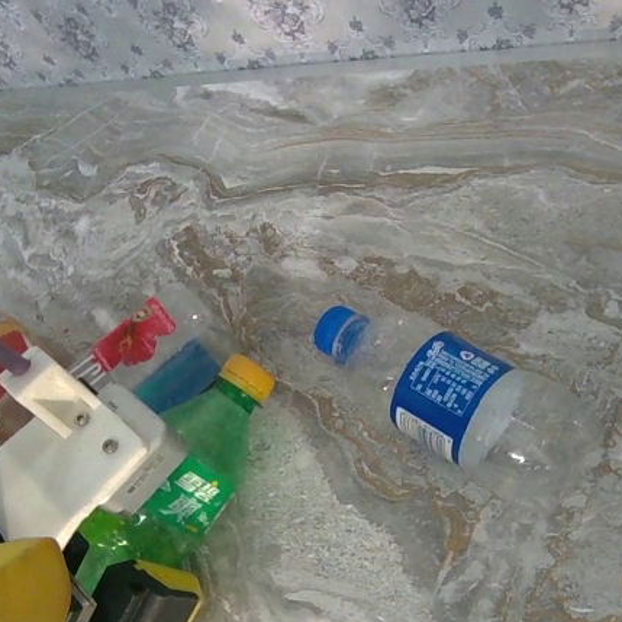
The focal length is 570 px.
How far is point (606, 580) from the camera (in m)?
0.260
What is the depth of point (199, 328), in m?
0.394
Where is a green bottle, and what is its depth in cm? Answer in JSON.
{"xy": [173, 521], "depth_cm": 28.0}
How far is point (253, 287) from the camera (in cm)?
39.7
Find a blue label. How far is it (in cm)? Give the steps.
Position in the image: (444, 383)
Endpoints: (418, 438), (471, 345)
Apparent span = √((471 - 418)² + (438 - 345)²) = 107 px
Physical span ≈ 5.2 cm
Depth = focal length · physical span / apparent span = 570 · 5.2 / 107 = 27.7 cm
